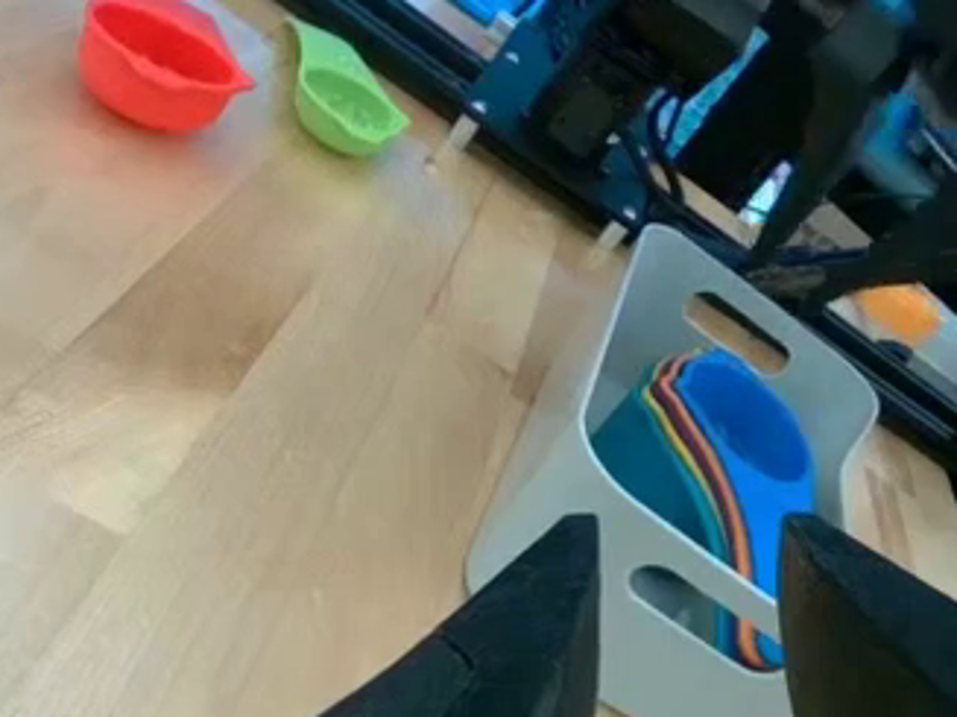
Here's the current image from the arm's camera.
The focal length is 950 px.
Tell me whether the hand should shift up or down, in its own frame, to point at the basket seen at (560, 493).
down

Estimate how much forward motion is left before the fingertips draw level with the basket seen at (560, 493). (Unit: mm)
163 mm

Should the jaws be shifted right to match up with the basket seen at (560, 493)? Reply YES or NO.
NO

